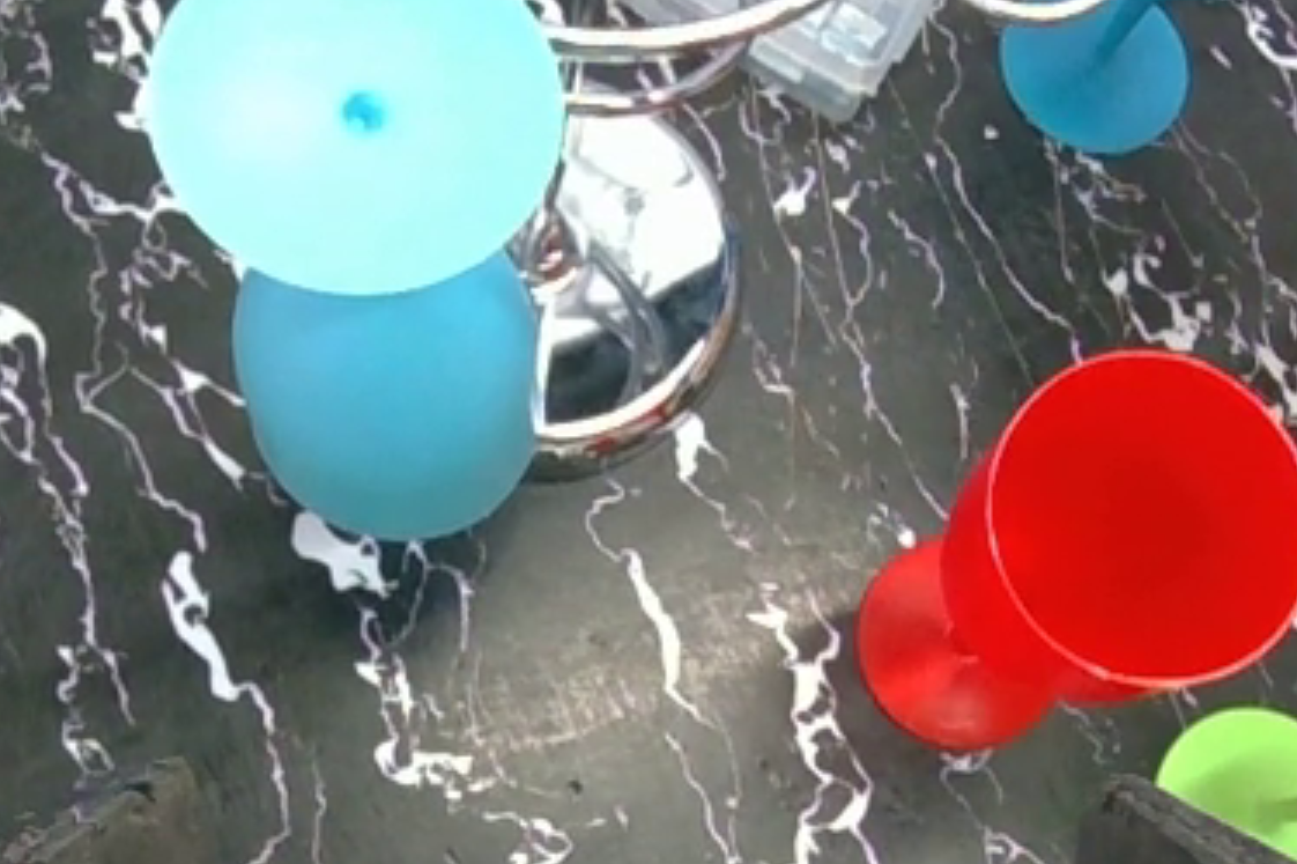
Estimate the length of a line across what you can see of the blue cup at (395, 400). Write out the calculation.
Real span ≈ 7.1 cm
Endpoints: (252, 413), (536, 389)
Apparent span = sqrt((536 - 252)^2 + (413 - 389)^2) = 285 px
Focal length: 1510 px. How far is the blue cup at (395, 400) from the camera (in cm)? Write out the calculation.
Distance from the camera = focal length * real span / apparent span = 1510 * 7.1 / 285 = 37.6 cm
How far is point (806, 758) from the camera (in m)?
0.51
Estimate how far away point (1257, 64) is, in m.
0.58
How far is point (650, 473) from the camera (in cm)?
52.2
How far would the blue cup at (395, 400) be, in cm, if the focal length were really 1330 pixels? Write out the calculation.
Distance from the camera = focal length * real span / apparent span = 1330 * 7.1 / 285 = 33.1 cm
